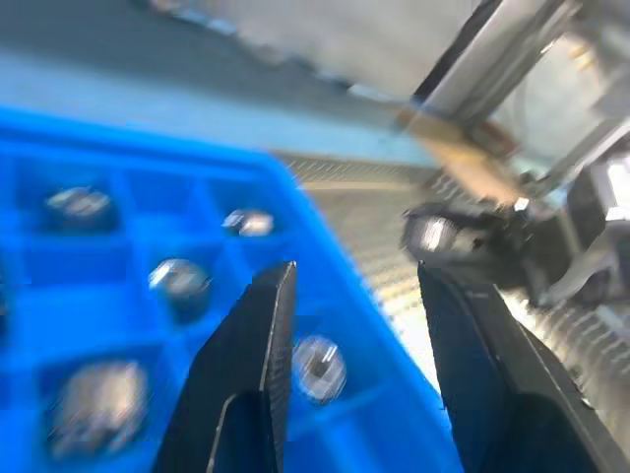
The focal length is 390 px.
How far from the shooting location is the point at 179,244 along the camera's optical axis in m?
0.210

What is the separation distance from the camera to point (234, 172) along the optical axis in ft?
0.908

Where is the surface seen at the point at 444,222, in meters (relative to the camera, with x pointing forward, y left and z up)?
(0.258, -0.086, 0.010)

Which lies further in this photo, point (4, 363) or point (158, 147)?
point (158, 147)

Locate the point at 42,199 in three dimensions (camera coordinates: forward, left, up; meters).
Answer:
(0.199, 0.142, 0.020)

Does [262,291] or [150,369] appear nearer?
[262,291]

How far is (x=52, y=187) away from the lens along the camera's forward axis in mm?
205

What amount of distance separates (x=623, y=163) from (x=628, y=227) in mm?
47

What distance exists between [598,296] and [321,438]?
0.693 ft

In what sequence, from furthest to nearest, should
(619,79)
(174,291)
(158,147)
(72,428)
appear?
1. (619,79)
2. (158,147)
3. (174,291)
4. (72,428)

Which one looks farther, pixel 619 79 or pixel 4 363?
pixel 619 79

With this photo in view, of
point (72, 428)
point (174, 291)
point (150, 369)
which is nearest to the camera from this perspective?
point (72, 428)

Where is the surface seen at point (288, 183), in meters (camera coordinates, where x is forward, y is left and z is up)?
(0.279, 0.019, 0.039)

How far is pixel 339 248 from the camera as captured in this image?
251 mm

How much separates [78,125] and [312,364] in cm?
18.2

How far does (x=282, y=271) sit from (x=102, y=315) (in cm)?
12.9

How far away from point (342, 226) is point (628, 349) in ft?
1.373

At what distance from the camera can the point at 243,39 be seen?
63.1 cm

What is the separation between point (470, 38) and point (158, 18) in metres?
0.775

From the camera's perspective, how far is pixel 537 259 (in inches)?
9.62

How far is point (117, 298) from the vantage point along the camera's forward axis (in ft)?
0.623

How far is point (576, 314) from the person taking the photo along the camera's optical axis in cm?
51.8

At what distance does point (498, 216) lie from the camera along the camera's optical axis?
0.258m
